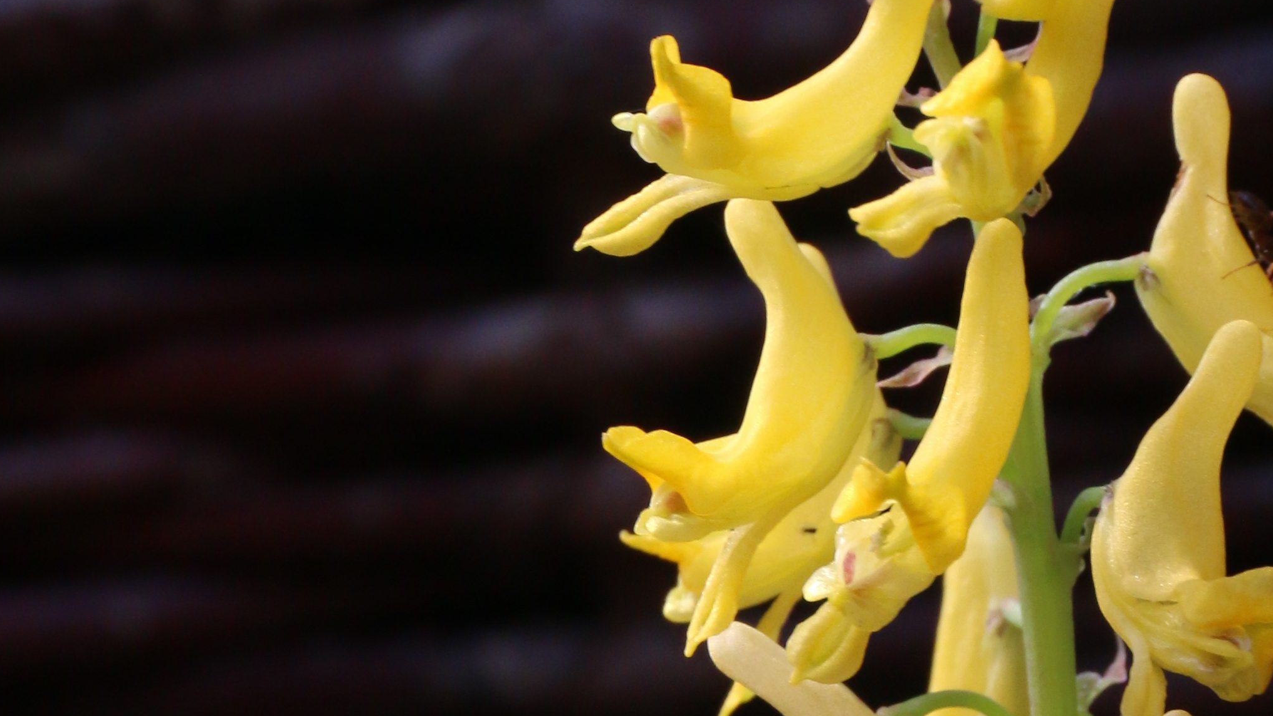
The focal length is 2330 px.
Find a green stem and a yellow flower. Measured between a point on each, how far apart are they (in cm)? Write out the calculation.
Green stem: pixel (966, 703), depth ≈ 8.9 cm
Yellow flower: pixel (934, 477), depth ≈ 8.5 cm
Offset across the image ≈ 0.9 cm
Depth offset = 8.9 − 8.5 = 0.4 cm
Total distance = √(offset across the image² + depth offset²) = √(0.9² + 0.4²) = 1.0 cm
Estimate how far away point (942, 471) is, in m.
0.09
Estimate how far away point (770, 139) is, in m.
0.09
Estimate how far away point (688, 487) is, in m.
0.09
